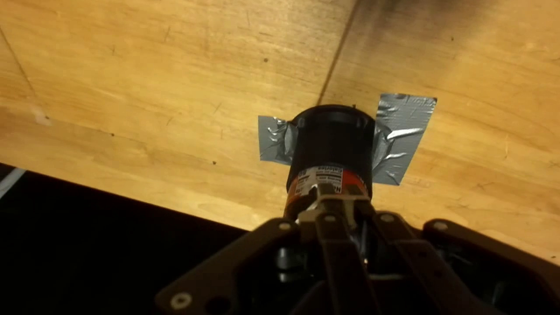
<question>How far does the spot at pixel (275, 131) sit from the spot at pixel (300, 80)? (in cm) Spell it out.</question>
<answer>seven centimetres</answer>
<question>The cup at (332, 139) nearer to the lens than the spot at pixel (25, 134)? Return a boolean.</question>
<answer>true</answer>
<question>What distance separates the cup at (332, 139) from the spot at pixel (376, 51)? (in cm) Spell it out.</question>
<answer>eight centimetres</answer>
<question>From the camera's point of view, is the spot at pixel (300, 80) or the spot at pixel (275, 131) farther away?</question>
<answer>the spot at pixel (275, 131)</answer>
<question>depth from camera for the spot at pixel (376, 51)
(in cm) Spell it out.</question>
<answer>twenty-six centimetres</answer>
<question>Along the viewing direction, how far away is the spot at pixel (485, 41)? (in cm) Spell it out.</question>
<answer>twenty-four centimetres</answer>
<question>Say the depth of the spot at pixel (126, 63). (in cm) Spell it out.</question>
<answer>thirty-three centimetres</answer>
